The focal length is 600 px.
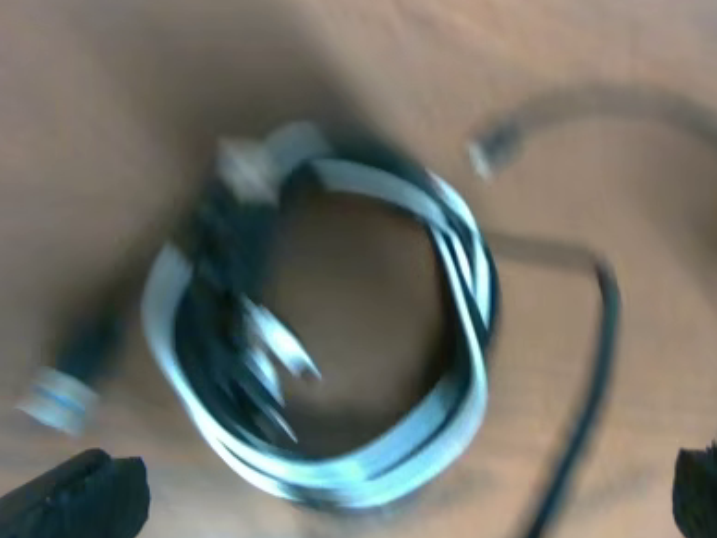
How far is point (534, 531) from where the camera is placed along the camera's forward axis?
22.2cm

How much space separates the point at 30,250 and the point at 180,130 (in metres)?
0.059

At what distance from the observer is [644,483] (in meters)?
0.243

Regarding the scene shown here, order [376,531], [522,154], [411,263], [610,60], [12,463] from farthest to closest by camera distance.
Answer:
[610,60], [522,154], [411,263], [376,531], [12,463]

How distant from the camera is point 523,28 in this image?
266 millimetres

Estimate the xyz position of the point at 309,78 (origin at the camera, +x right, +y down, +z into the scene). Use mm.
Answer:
(-18, -71, 226)

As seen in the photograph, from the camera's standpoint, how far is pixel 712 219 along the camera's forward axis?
286 mm

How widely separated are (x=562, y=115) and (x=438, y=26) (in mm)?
69

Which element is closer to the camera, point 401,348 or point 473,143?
point 401,348

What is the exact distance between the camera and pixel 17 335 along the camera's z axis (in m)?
0.180

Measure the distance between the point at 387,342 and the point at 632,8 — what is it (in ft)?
0.726

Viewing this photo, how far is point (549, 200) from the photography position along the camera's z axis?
0.253 meters

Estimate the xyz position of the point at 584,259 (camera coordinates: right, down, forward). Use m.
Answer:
(0.099, -0.004, 0.253)

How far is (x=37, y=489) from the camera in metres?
0.079

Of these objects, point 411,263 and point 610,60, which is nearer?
point 411,263

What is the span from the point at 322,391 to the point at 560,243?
0.120 metres

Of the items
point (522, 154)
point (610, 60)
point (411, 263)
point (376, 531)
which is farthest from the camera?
point (610, 60)

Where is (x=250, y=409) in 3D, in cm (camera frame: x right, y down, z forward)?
(-3.2, 4.3, 18.7)

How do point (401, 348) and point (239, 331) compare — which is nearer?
point (239, 331)

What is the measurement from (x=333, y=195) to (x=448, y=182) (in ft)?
0.160

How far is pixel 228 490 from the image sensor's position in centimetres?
19.1

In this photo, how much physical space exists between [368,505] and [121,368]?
0.091m

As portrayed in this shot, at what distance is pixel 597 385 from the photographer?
0.244 m
